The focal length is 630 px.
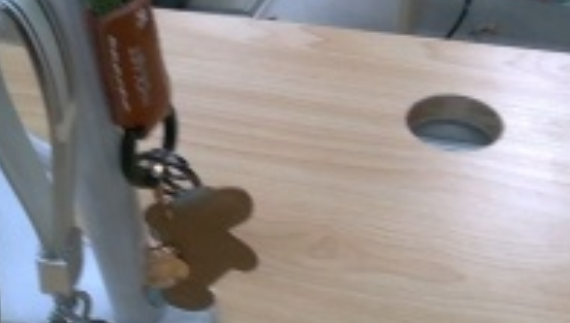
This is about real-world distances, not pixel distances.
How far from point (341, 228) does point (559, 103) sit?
0.151 m

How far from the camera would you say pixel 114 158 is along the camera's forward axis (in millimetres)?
183

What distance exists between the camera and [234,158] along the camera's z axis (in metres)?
0.323

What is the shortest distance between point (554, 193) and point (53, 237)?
0.227 metres

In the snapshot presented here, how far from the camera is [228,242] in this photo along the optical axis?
0.214 metres

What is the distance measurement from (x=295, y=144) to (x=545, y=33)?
146.9 centimetres

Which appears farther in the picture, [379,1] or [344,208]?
[379,1]

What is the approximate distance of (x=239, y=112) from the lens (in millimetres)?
353

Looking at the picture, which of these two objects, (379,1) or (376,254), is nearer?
(376,254)

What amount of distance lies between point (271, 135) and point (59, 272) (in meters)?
0.182

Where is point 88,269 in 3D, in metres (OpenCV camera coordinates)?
(-0.080, 0.044, 0.252)

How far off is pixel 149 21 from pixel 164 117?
0.095 ft

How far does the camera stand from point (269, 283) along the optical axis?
0.261 metres

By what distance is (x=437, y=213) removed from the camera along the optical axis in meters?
0.288

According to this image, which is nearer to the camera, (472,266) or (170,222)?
(170,222)

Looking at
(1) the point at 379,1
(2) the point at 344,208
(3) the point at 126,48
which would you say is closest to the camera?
(3) the point at 126,48

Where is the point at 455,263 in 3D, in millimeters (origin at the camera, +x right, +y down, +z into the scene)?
(70, 42, 266)

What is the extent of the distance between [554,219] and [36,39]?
0.753 ft

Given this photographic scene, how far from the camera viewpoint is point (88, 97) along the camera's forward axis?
16.8cm

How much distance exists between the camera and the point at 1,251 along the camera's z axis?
0.858 ft

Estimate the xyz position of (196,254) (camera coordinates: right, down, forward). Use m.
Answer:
(-0.030, 0.032, 0.213)

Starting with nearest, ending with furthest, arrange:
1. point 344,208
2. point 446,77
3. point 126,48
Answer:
point 126,48 → point 344,208 → point 446,77

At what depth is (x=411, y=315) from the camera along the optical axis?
247 millimetres
